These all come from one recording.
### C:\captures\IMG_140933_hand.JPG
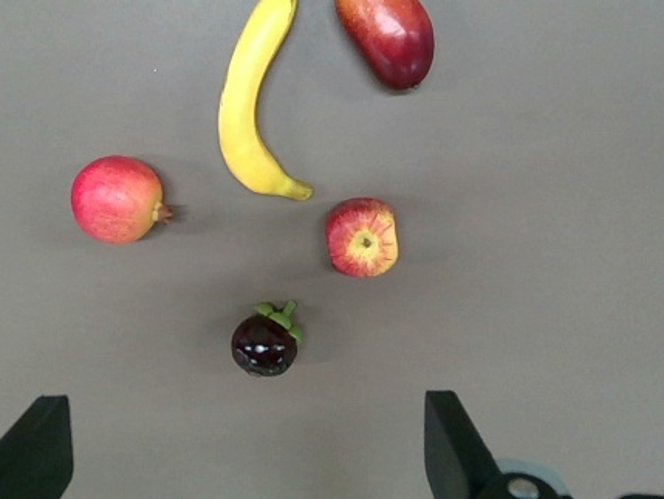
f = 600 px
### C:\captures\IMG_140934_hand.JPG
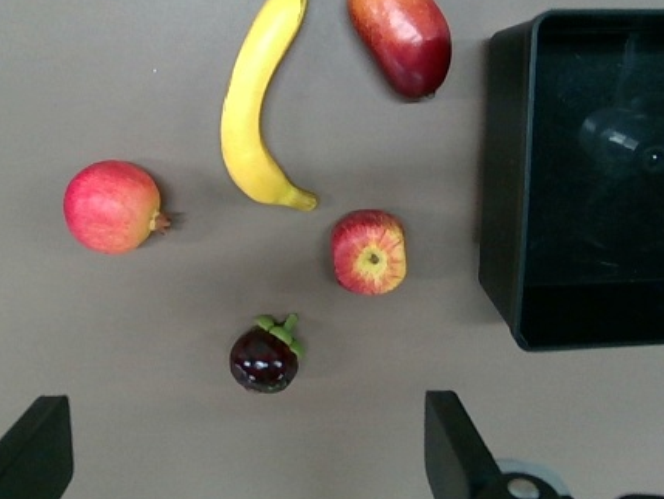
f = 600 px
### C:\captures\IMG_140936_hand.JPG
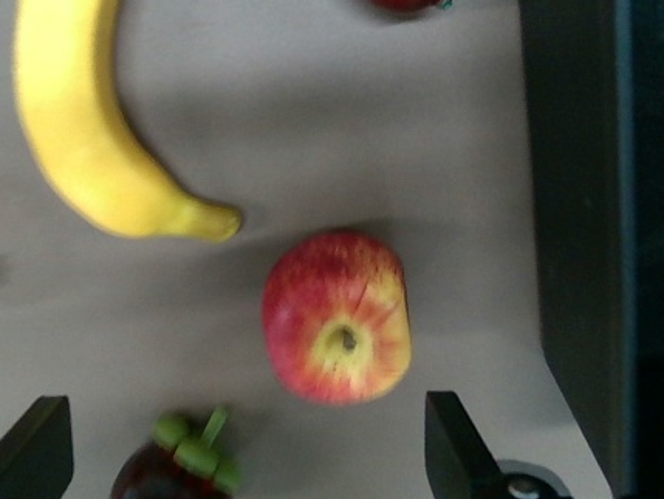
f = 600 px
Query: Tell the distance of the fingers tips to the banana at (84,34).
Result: The banana at (84,34) is 15.4cm away.
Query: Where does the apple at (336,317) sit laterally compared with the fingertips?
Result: 2.9cm right, approximately.
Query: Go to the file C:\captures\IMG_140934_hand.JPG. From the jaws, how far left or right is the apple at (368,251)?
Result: My estimate is 7.4cm right.
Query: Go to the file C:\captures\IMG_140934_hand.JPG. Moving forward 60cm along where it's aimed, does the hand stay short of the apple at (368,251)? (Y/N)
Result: N
